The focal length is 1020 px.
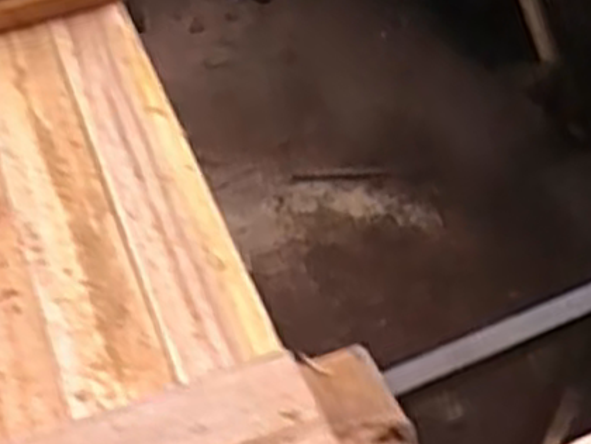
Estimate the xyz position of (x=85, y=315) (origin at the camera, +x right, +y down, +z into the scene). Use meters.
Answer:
(-0.104, 0.046, 0.493)

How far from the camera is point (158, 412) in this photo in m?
0.42

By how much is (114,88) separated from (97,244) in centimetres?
11.9

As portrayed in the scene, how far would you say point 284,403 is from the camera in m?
0.42

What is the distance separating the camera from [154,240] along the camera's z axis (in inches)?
20.75

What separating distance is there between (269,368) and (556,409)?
8.437 feet

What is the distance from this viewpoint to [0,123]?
581 millimetres

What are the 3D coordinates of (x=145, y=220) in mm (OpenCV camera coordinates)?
(-80, -1, 536)

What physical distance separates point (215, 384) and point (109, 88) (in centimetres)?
23.9

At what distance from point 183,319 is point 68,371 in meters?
0.06

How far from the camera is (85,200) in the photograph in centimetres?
54.0

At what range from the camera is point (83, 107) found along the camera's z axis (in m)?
0.59

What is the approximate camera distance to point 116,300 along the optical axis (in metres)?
0.50

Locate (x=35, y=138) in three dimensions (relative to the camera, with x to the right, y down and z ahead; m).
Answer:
(-0.151, -0.048, 0.577)

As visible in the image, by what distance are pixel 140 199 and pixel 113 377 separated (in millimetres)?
113

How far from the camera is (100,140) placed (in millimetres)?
575

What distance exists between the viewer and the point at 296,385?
425 millimetres
